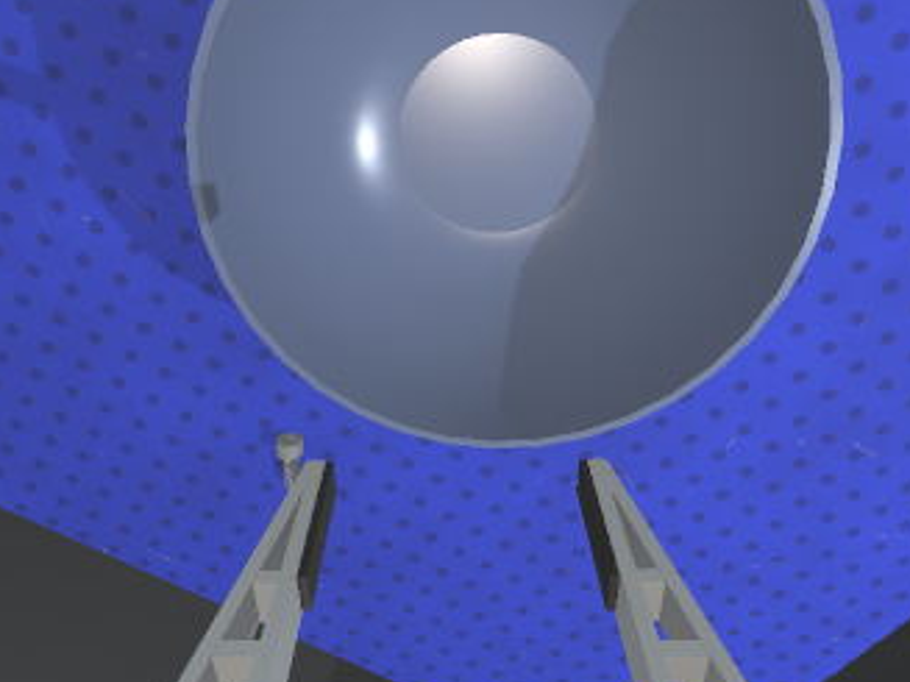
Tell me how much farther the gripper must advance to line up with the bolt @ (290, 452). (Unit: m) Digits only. 0.141
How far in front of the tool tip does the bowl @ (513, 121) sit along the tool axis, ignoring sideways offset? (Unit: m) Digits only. 0.148
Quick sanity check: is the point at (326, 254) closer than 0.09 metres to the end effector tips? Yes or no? No
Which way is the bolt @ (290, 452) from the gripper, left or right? left
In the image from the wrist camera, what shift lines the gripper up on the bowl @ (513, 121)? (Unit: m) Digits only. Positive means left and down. -0.022, -0.036
